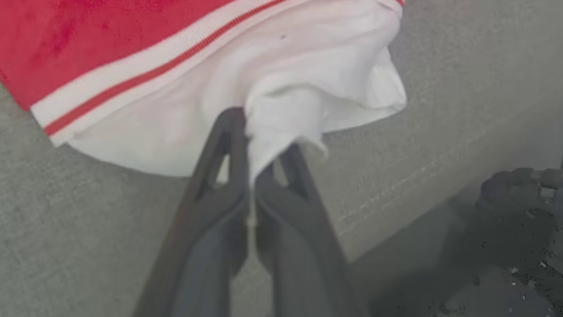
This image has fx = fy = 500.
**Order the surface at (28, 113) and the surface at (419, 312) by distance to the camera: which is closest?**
surface at (28, 113)

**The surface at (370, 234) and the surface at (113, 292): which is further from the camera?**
surface at (370, 234)

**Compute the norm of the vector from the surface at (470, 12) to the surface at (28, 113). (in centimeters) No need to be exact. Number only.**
22

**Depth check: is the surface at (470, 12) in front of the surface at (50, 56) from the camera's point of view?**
No.

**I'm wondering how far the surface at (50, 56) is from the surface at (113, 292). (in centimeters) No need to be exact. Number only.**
9

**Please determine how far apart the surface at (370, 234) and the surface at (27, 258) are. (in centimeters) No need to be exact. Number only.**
15

